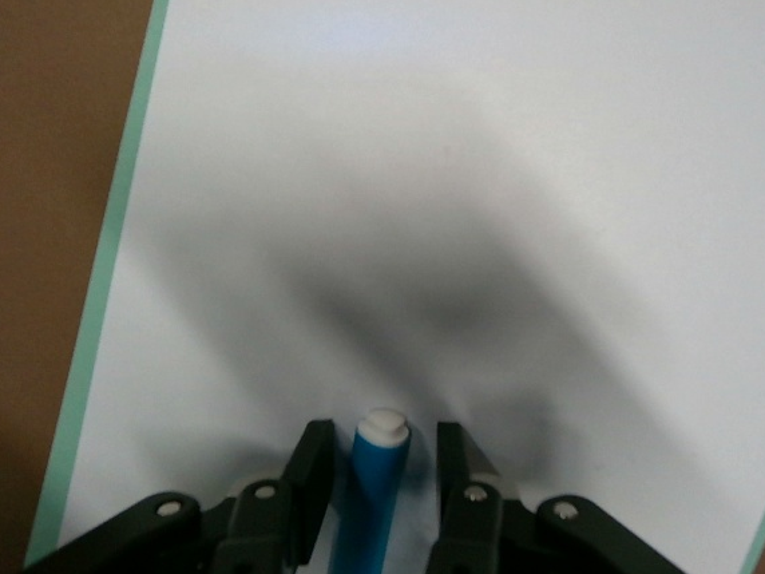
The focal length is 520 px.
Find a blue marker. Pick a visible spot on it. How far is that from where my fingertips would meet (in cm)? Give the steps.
Where the fingertips would meet: at (387, 455), depth ≈ 16.4 cm
Blue marker: at (372, 506), depth ≈ 15.1 cm
Forward = object depth − fingertip depth = 15.1 − 16.4 = -1.3 cm
Right of the fingertips ≈ -0.4 cm
Down from the fingertips ≈ 1.0 cm
Total distance = √(forward² + right² + down²) = √((-1.3)² + (-0.4)² + 1.0²) = 1.7 cm
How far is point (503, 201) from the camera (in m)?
0.148
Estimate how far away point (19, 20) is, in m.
0.149
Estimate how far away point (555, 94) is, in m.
0.144
